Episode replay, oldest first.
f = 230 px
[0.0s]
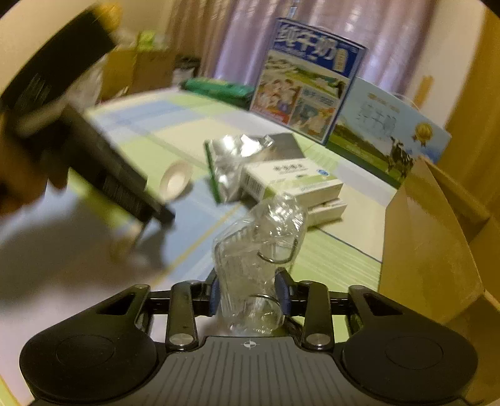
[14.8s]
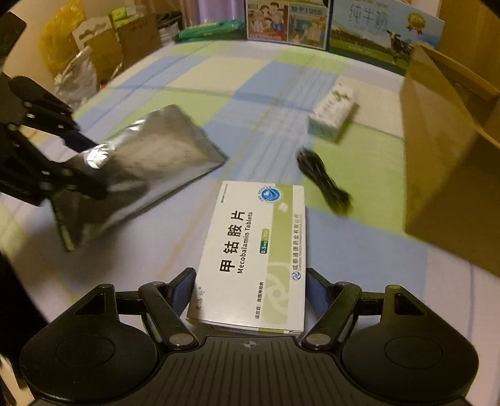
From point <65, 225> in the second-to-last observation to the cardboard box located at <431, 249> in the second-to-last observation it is 14 in.
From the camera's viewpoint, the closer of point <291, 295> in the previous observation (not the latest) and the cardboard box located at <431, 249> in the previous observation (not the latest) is point <291, 295> in the previous observation (not the latest).
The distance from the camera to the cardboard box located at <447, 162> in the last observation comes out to 5 in.
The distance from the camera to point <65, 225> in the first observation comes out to 7 in.
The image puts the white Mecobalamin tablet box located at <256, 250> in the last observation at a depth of 5 in.
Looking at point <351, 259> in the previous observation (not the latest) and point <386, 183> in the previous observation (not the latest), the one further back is point <386, 183> in the previous observation (not the latest).
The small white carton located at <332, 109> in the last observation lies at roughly 10 in from the camera.
